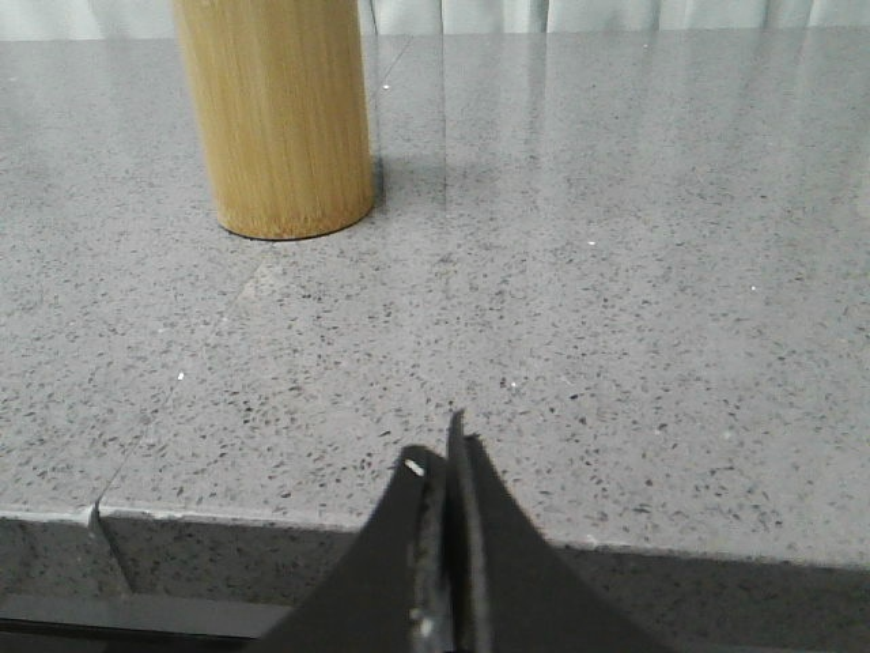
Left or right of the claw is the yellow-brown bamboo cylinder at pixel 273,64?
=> left
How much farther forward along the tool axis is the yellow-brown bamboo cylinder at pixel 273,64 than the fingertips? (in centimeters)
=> 19.5 cm
